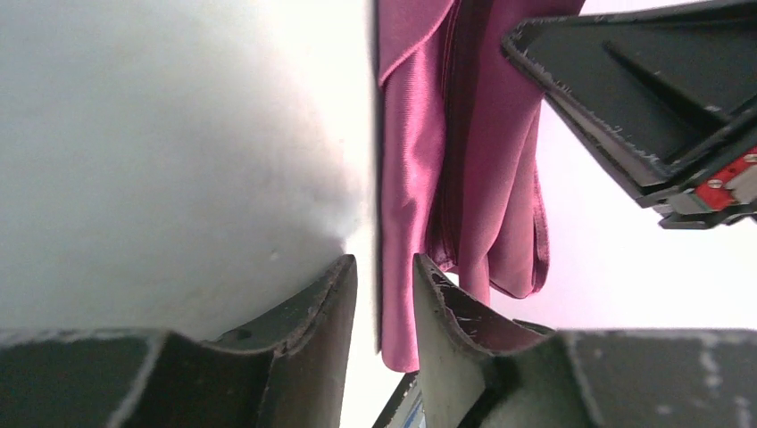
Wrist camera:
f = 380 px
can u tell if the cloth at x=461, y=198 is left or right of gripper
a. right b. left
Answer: a.
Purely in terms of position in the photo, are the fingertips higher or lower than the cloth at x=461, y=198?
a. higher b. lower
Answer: b.
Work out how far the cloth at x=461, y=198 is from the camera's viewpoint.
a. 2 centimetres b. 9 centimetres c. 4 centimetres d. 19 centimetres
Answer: d.
